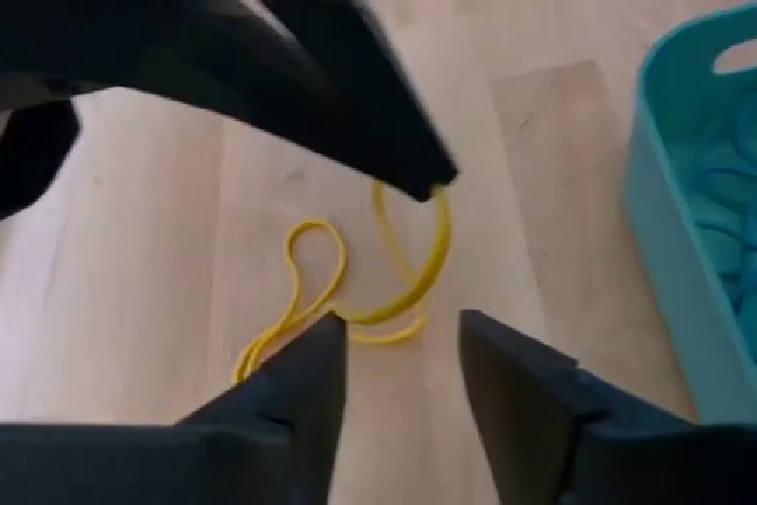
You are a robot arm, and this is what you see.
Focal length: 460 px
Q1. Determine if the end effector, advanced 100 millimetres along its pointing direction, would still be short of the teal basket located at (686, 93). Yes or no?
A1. no

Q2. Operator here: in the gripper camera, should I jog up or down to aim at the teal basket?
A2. up

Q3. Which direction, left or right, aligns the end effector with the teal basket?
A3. right

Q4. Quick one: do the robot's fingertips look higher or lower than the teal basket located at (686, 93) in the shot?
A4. lower

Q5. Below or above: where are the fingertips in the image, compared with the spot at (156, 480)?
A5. above

